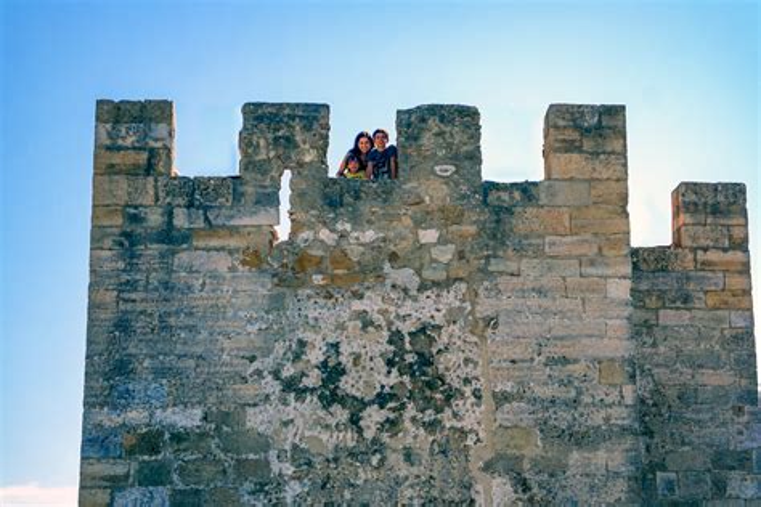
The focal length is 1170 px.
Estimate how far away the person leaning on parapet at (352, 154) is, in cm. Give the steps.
Opposite edges: (361, 131), (353, 174)
Physical size ≈ 30.6 cm
Size in pixels = √((361 - 353)² + (174 - 131)²) = 44 px
Depth = focal length · physical size / size in pixels = 1170 · 30.6 / 44 = 813.7 cm
